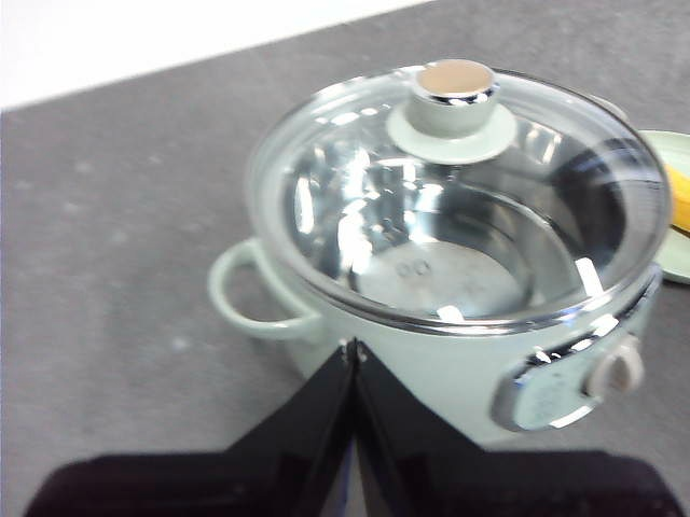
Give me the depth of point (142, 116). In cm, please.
62.7
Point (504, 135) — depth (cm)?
25.2
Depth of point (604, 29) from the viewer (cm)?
70.4
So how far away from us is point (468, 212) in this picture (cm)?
36.7
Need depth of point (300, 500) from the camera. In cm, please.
6.9
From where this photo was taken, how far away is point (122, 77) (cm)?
69.5
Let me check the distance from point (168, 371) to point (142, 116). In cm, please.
39.2
